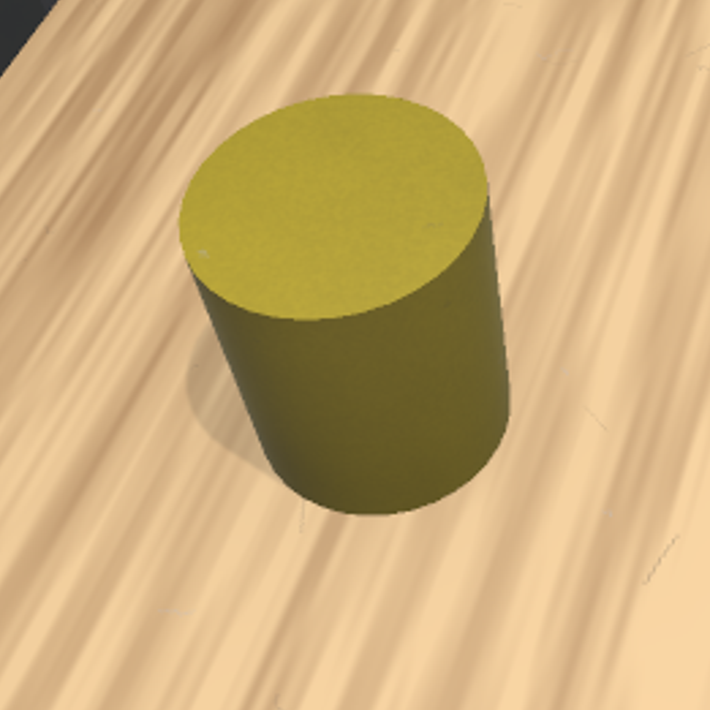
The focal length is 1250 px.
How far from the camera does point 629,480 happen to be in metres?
0.161

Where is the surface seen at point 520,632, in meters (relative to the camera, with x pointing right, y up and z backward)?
(0.020, -0.034, -0.150)

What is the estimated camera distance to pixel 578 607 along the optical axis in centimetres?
15.0

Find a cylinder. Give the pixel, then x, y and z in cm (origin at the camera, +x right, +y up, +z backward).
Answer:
(355,297), at (0.0, 0.6, -13.4)

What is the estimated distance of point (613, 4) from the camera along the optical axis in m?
0.221

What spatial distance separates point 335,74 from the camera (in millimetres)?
221

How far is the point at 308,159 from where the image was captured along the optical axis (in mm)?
149

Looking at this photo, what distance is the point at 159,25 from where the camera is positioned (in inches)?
9.38

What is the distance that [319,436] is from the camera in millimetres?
151

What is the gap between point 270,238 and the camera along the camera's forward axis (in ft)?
0.466
